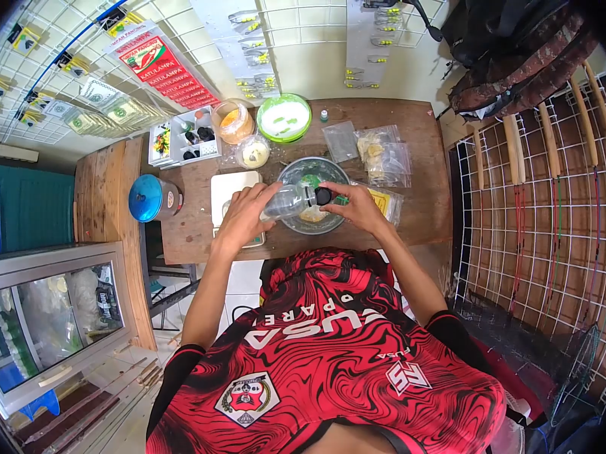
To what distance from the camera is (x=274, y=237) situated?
2.256 feet

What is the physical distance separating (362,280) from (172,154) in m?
0.637

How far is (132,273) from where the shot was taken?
0.623 m

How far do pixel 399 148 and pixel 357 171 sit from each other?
0.505 feet

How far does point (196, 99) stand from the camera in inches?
20.47

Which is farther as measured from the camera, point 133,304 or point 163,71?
point 133,304

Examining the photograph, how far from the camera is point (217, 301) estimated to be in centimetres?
38.2

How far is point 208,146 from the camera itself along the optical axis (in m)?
0.673

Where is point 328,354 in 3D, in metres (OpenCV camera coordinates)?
(0.031, 0.149, 0.245)

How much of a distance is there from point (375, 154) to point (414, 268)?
1.209 feet

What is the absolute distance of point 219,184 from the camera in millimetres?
643

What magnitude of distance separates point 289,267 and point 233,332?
21.5cm

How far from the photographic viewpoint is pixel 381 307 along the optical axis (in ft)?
1.233

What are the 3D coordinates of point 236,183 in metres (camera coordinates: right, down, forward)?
(-0.187, -0.124, 0.634)

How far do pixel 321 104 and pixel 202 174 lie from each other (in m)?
0.443

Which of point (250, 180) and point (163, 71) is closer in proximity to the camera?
point (163, 71)

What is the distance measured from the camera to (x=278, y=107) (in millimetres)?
673

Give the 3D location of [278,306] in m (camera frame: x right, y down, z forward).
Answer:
(-0.040, 0.134, 0.377)

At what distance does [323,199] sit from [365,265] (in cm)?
16.6

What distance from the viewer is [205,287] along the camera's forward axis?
371 millimetres
